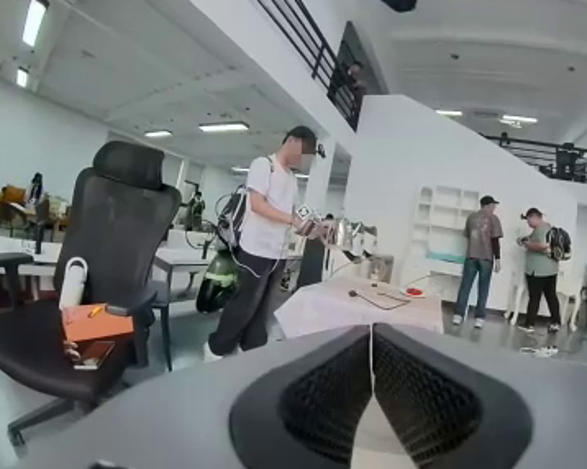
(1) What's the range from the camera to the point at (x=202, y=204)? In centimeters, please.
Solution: 692.2
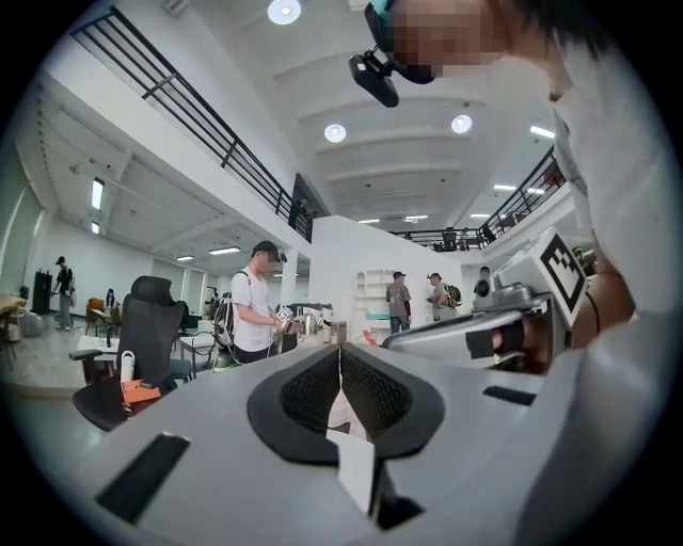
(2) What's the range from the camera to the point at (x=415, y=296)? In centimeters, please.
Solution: 357.9
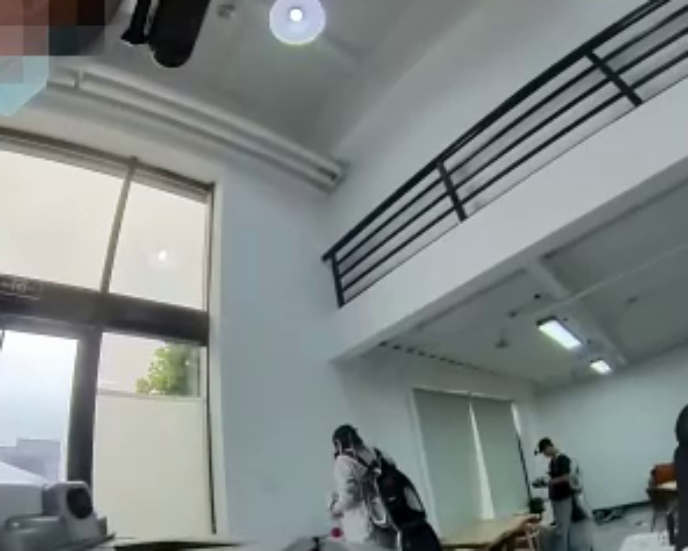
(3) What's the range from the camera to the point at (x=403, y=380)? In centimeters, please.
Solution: 397.1
